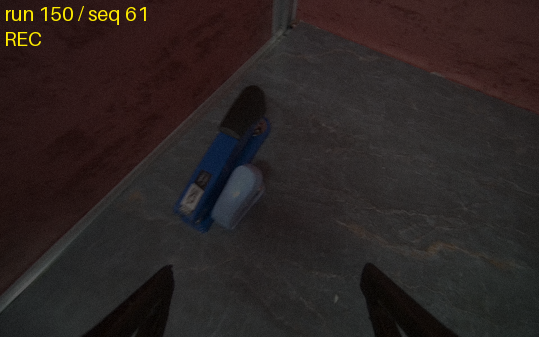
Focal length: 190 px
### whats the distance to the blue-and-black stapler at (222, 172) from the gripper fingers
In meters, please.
0.11 m

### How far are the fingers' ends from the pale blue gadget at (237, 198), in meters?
0.09 m

